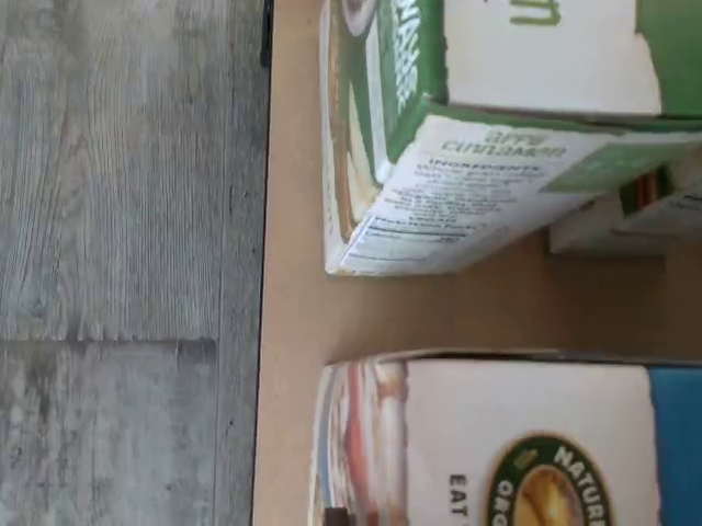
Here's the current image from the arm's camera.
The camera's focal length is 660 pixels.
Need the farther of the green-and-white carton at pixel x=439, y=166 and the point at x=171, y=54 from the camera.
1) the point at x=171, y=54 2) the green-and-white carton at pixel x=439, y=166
1
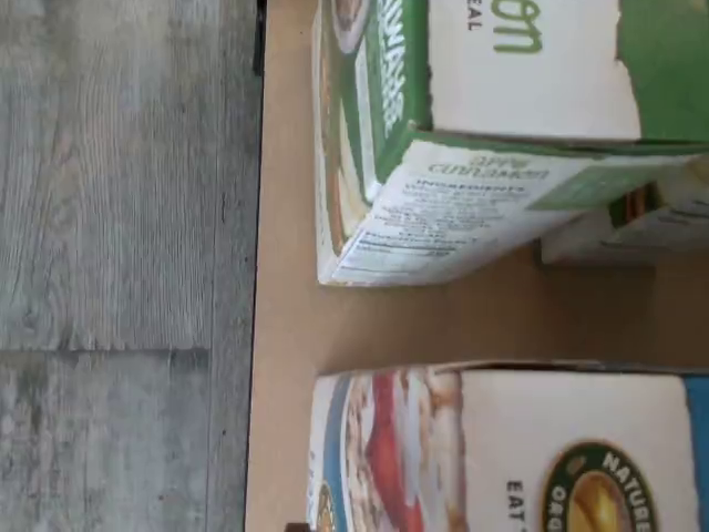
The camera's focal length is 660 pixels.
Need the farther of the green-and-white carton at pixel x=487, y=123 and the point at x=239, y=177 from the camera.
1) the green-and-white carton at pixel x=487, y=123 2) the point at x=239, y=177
2
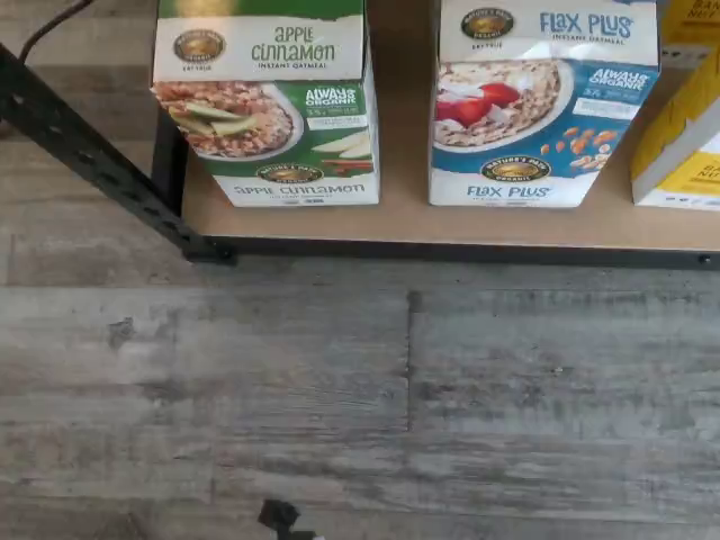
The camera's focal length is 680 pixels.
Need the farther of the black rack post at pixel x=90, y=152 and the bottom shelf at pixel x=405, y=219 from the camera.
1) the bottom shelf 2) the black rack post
1
